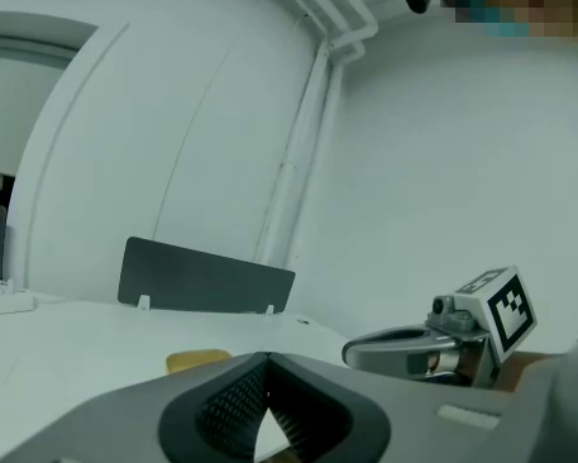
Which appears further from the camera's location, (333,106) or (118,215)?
(333,106)

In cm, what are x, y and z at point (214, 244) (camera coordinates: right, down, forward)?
(-33.7, 5.6, 82.2)

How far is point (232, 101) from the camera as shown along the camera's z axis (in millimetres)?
824

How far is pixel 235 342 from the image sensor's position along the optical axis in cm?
55.4

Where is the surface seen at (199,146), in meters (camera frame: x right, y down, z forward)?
(-0.371, -0.375, 0.740)

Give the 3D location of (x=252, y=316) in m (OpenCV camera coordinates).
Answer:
(-0.169, 0.402, 0.827)

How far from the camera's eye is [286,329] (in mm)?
802

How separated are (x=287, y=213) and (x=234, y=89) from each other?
2.317ft

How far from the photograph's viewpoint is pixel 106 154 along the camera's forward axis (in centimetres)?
48.9

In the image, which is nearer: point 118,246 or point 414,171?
point 118,246

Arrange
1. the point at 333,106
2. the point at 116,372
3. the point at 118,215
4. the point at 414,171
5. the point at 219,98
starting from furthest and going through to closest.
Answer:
1. the point at 333,106
2. the point at 414,171
3. the point at 219,98
4. the point at 118,215
5. the point at 116,372

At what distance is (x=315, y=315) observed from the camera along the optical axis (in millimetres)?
1069

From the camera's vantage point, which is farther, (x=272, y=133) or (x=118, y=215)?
(x=272, y=133)

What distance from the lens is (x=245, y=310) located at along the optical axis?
0.823 meters

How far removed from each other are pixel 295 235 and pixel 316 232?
0.187 metres

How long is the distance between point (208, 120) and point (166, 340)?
2.857ft

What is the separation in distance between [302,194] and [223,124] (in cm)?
58.9

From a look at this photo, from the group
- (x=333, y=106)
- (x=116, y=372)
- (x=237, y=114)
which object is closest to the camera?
(x=116, y=372)

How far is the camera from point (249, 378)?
0.071 meters

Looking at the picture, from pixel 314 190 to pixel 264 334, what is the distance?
842 mm

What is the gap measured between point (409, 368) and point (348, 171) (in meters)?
1.249

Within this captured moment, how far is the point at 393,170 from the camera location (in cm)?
105.2

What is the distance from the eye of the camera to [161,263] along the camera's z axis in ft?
1.839
